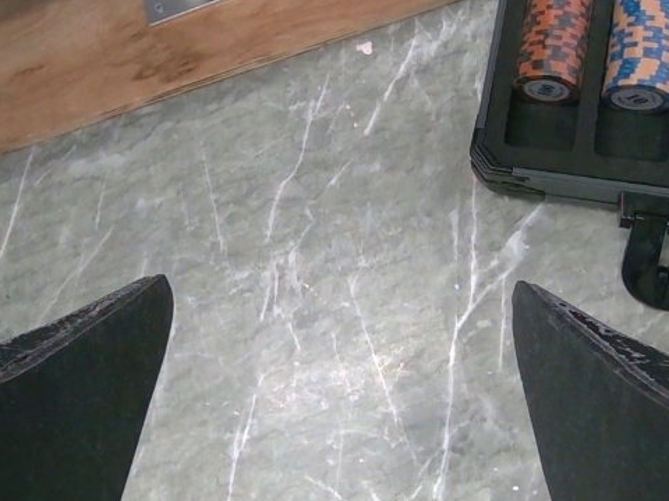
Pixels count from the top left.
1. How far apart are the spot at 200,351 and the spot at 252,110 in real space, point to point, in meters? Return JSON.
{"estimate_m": 0.180}
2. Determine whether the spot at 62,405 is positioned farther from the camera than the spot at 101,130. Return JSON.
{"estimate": false}
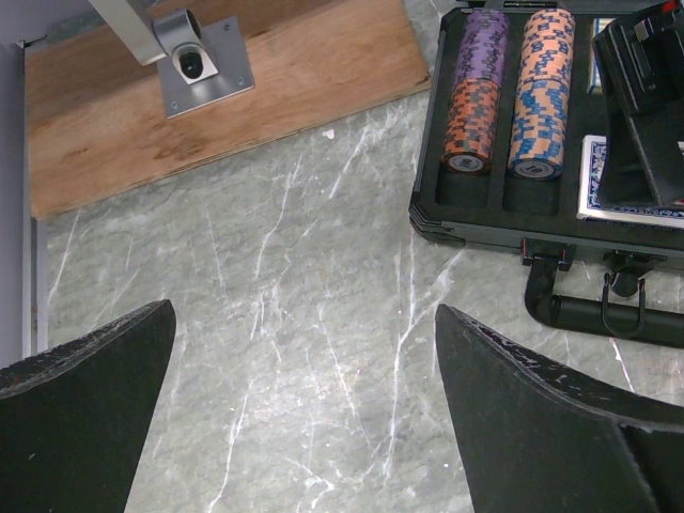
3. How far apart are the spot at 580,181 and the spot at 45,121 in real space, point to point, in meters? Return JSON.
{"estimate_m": 0.549}
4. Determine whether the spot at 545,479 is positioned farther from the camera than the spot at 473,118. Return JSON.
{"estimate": false}
